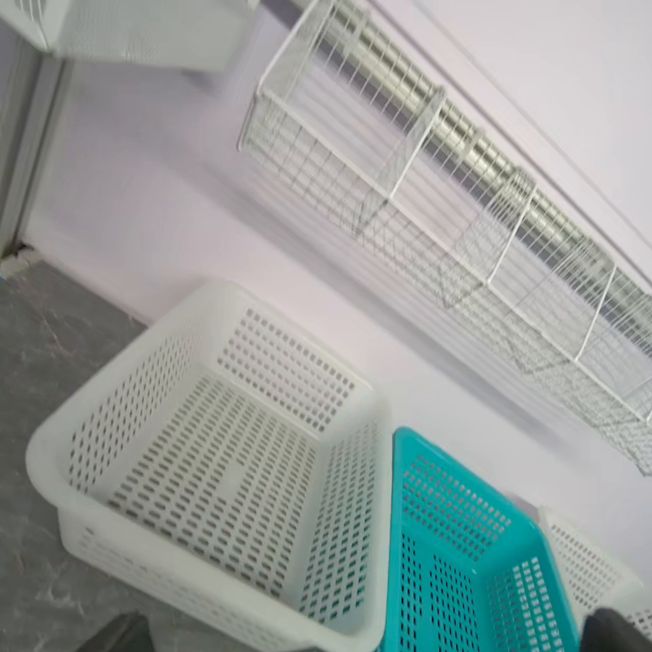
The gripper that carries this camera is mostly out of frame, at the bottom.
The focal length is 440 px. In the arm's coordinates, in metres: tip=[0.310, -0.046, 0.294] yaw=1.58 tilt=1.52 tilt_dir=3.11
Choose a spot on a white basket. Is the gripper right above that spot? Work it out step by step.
White basket: pixel (211, 465)
Going straight down, the gripper lands: below the image
Offset right in the image ≈ 0.003 m
Offset up in the image ≈ 0.305 m
Image right, in the arm's axes = (cos(yaw), sin(yaw)) = (cos(1.58), sin(1.58)) = (-0.009, 1.000)
Image up, in the arm's axes = (-sin(yaw), cos(yaw)) = (-1.000, -0.009)
Move = offset right · image right + offset up · image up = 0.003 · (-0.009, 1.000) + 0.305 · (-1.000, -0.009) = (-0.305, 0.000) m
Target = tip + move = (0.310, -0.046) + (-0.305, 0.000) = (0.005, -0.046) m
Distance to move = √((-0.305)² + 0.000²) = 0.305 m
Lined up (within 0.02 m)? 0.305 ≥ 0.02, so no
